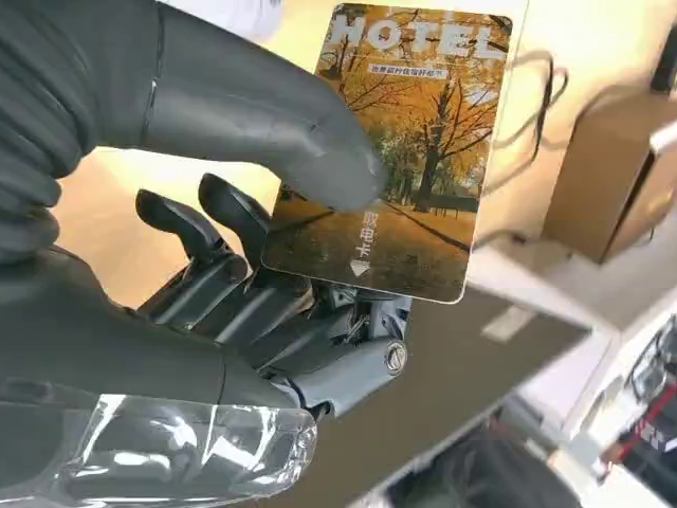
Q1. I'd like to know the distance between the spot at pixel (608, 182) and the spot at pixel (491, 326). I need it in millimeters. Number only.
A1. 342

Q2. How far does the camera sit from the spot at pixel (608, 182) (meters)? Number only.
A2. 0.632

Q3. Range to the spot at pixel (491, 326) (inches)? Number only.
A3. 18.0

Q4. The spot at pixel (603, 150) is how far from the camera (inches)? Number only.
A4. 24.4

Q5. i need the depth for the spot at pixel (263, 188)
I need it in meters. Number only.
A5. 0.424

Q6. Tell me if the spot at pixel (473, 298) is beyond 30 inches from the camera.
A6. no

